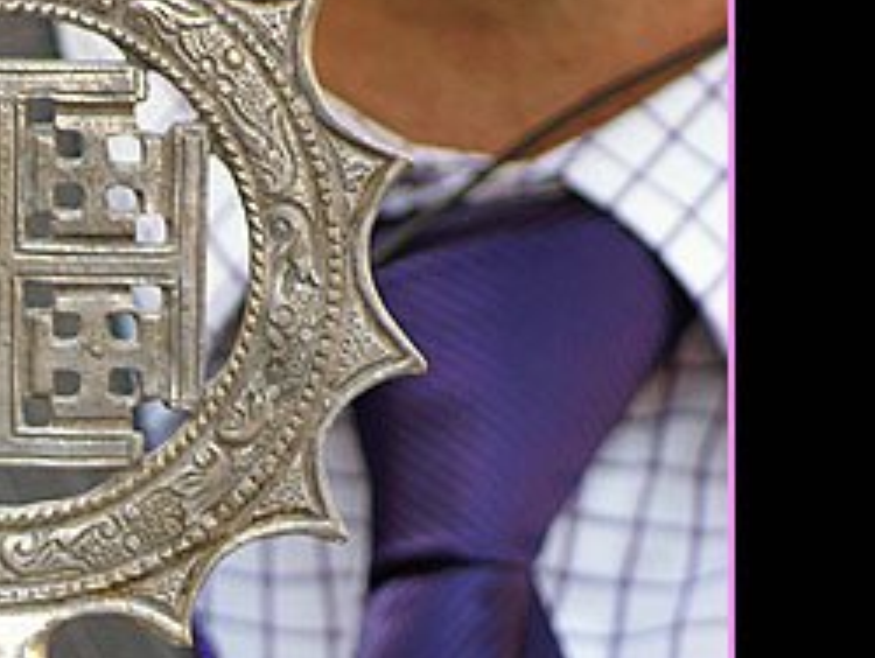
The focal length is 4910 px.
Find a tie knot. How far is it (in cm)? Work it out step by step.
Location: (505, 376)
Edges: (390, 575), (596, 211)
Size in the image = √((596 − 390)² + (575 − 211)²) = 418 px
Actual size ≈ 7.5 cm
Depth = focal length × actual size ÷ size in the image = 4910 × 7.5 ÷ 418 = 88.1 cm
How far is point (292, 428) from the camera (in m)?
0.711
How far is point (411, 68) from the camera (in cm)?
89.8
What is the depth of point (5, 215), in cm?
71.0
